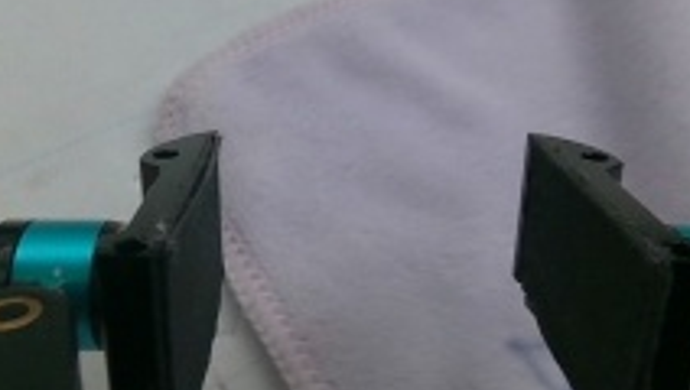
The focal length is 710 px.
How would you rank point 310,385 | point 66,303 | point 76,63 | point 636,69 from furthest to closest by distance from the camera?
1. point 636,69
2. point 76,63
3. point 310,385
4. point 66,303

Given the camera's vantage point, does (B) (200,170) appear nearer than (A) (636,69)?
Yes

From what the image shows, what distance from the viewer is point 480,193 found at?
14.8 centimetres

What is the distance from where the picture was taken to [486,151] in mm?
154

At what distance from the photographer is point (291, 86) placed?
0.156 metres

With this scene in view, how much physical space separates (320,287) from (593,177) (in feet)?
0.194

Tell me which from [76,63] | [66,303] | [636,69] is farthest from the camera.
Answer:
[636,69]

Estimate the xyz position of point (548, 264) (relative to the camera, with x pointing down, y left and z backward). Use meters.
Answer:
(0.009, -0.026, -0.094)

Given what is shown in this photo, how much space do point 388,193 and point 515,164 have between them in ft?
0.097

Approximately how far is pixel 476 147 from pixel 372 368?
55 millimetres

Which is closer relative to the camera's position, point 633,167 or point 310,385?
point 310,385

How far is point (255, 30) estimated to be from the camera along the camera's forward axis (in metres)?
0.163

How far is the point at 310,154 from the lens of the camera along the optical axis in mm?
147

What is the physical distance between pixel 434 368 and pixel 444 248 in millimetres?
24

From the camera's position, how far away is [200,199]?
0.083 metres

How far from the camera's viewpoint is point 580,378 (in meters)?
0.086

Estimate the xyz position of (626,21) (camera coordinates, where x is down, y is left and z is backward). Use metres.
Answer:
(-0.044, -0.071, -0.181)

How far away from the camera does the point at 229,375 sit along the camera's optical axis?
0.122 meters

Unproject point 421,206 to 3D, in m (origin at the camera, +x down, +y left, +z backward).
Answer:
(0.002, -0.015, -0.145)

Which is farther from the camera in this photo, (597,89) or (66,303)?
(597,89)

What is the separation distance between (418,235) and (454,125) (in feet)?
0.097

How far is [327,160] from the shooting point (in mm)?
147

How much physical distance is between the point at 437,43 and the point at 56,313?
123 mm
